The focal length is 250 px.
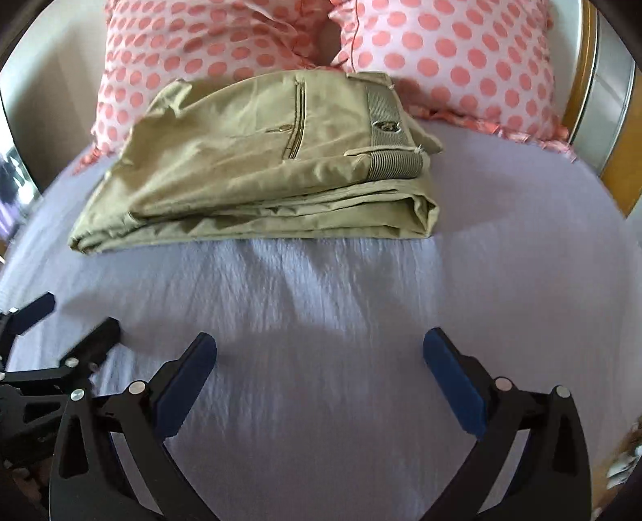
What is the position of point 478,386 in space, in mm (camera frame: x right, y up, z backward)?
(52, -41, -63)

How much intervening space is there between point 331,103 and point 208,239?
0.179 meters

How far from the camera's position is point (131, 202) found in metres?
0.136

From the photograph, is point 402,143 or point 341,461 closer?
point 341,461

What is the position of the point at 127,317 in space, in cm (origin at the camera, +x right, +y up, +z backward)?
(-12.5, -3.7, -12.3)

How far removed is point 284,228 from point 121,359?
0.133 m

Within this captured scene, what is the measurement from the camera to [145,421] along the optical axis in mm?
47

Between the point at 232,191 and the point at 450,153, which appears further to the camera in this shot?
the point at 450,153

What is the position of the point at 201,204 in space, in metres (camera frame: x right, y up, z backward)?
(-0.072, 0.034, -0.137)

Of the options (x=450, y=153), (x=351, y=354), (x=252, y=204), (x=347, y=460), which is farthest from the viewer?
(x=450, y=153)

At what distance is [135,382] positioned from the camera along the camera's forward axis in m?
0.063

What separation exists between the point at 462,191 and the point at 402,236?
8.6 centimetres

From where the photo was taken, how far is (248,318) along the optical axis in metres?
0.123

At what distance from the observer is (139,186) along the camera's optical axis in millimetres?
162

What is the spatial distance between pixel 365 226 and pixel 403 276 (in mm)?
40

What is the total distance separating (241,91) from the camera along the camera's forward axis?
0.740ft

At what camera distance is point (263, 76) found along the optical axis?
0.223 meters

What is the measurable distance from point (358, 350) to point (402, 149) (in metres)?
0.125

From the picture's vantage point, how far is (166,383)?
0.067 m

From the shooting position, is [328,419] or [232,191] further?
[232,191]

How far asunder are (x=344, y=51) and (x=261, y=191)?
333mm

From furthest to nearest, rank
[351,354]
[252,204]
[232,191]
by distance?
[252,204]
[232,191]
[351,354]

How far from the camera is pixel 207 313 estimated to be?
0.125m
